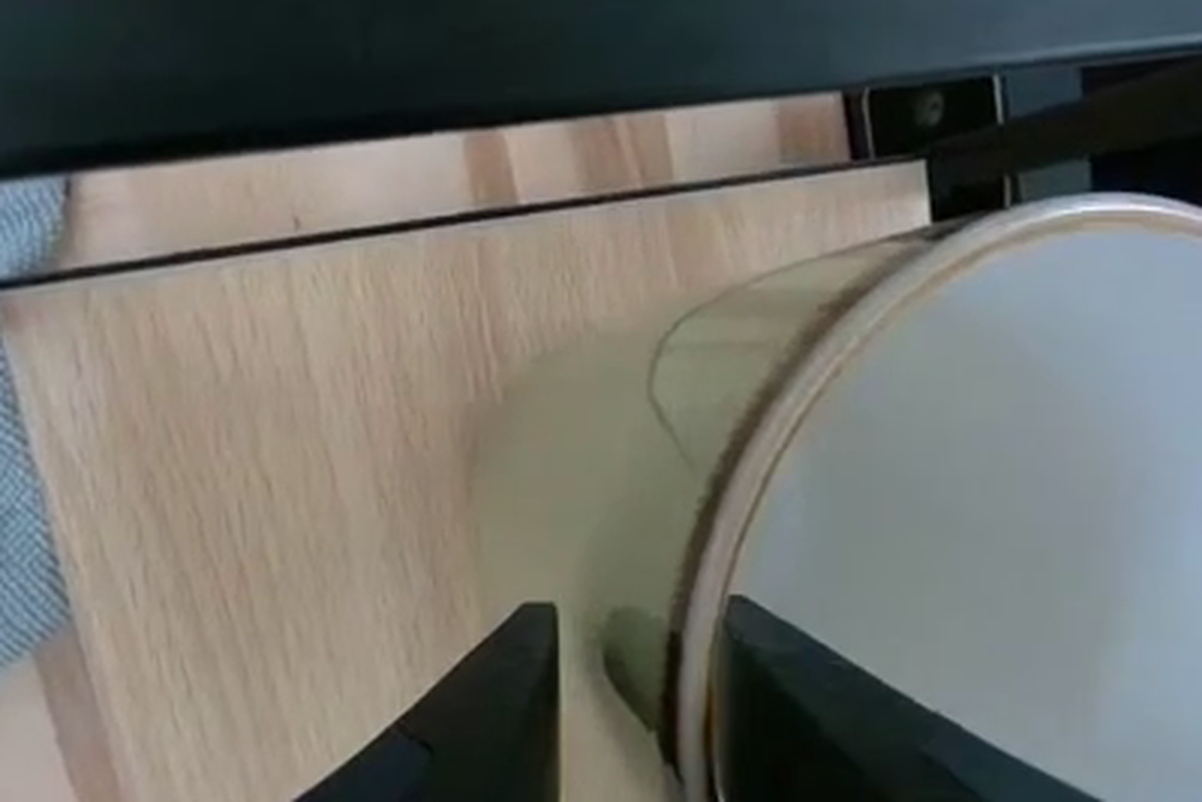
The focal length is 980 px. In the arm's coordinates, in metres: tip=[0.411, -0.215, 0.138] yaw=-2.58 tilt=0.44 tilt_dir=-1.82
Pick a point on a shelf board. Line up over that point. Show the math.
Shelf board: pixel (259, 373)
Where the gripper would land: (437, 541)
Gap right in the picture: about -0.035 m
Gap up in the picture: about 0.034 m
Picture right, in the arm's axes = (cos(yaw), sin(yaw)) = (cos(-2.58), sin(-2.58)) = (-0.846, -0.533)
Picture up, in the arm's axes = (-sin(yaw), cos(yaw)) = (0.533, -0.846)
Move = gap right * picture right + gap up * picture up = -0.035 * (-0.846, -0.533) + 0.034 * (0.533, -0.846) = (0.048, -0.010) m
Target = tip + move = (0.411, -0.215) + (0.048, -0.010) = (0.459, -0.225) m
Length of the move = sqrt(0.048^2 + (-0.010)^2) = 0.049 m
Lined up before moving (within 0.02 m)? 0.049 >= 0.02, so no
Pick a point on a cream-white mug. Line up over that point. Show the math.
Cream-white mug: pixel (1011, 524)
Where the gripper would land: (437, 541)
Gap right in the picture: about 0.061 m
Gap up in the picture: about 0.010 m
Picture right, in the arm's axes = (cos(yaw), sin(yaw)) = (cos(-2.58), sin(-2.58)) = (-0.846, -0.533)
Picture up, in the arm's axes = (-sin(yaw), cos(yaw)) = (0.533, -0.846)
Move = gap right * picture right + gap up * picture up = 0.061 * (-0.846, -0.533) + 0.010 * (0.533, -0.846) = (-0.046, -0.041) m
Target = tip + move = (0.411, -0.215) + (-0.046, -0.041) = (0.365, -0.256) m
Length of the move = sqrt((-0.046)^2 + (-0.041)^2) = 0.062 m
Lined up before moving (within 0.02 m)? 0.062 >= 0.02, so no
